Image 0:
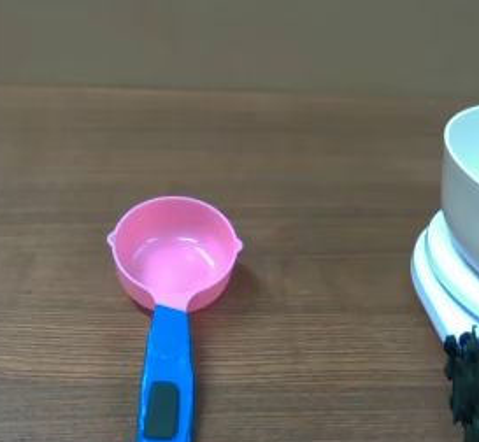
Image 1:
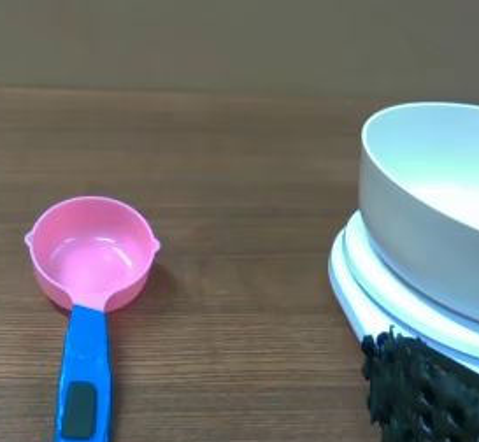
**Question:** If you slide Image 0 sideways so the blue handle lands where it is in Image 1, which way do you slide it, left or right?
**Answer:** Left

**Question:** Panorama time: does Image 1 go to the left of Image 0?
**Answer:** No

